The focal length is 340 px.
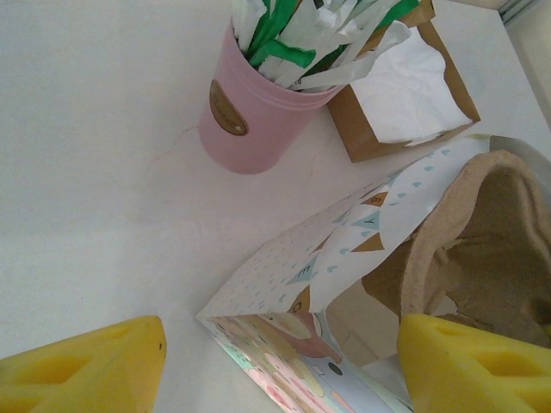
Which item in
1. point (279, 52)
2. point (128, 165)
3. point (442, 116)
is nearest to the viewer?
point (279, 52)

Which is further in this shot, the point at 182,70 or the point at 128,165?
the point at 182,70

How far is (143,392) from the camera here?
0.082 meters

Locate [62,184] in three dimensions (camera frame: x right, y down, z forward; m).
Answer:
(-0.202, -0.020, 0.318)

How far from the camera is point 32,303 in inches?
11.09

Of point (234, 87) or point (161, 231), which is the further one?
point (161, 231)

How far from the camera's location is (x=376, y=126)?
0.428 meters

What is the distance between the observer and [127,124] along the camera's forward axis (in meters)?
0.359

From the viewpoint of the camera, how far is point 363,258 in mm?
118

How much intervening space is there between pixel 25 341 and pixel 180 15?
392 mm

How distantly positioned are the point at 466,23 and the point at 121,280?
0.764m

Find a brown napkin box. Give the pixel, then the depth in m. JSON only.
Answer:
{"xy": [405, 95], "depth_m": 0.468}

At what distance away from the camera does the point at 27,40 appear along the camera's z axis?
1.143 ft

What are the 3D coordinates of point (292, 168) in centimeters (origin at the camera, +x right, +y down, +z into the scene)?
(2.0, -4.6, 41.5)

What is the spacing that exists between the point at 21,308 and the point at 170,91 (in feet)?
0.851

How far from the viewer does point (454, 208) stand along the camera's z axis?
0.121 m

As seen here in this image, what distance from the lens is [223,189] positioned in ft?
1.230

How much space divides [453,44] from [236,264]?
590 millimetres
